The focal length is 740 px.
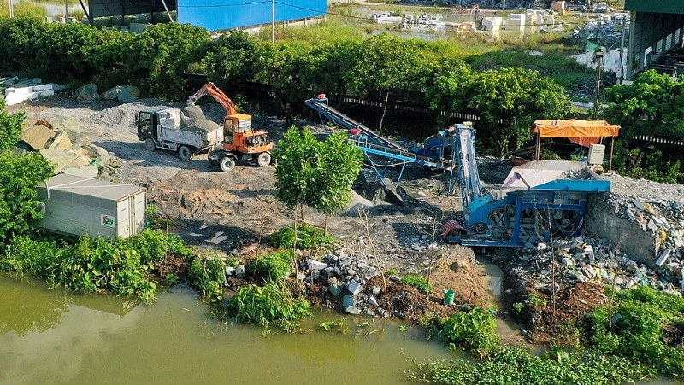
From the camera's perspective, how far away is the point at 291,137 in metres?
18.5

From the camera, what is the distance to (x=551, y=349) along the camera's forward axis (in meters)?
15.3

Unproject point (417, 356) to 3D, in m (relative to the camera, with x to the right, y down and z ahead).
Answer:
(1.57, 3.40, 15.40)

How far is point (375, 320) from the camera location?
1662 centimetres

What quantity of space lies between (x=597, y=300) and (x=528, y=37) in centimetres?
3252

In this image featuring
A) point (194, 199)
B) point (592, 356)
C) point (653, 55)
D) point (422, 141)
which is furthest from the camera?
point (653, 55)

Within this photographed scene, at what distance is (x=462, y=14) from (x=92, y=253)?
48.6 meters

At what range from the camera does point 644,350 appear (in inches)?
591

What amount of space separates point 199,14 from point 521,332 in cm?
3255

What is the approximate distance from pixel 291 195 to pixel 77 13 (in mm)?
42718

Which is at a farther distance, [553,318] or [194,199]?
[194,199]

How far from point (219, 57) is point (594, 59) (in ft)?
61.0

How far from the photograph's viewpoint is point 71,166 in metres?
22.5

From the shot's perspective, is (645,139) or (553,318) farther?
(645,139)

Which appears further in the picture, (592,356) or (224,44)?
(224,44)

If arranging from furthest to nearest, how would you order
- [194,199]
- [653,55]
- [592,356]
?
1. [653,55]
2. [194,199]
3. [592,356]

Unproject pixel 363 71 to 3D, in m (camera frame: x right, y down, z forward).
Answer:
(0.82, -4.58, 28.09)

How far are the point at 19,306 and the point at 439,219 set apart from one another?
1123 centimetres

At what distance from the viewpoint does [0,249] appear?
19.2 metres

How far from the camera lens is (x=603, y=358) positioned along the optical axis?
14.9 metres

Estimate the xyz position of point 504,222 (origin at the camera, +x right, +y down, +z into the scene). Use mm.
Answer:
(4350, 803, 19984)

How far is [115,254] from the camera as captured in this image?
18.0 m

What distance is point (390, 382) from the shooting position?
14.7 metres
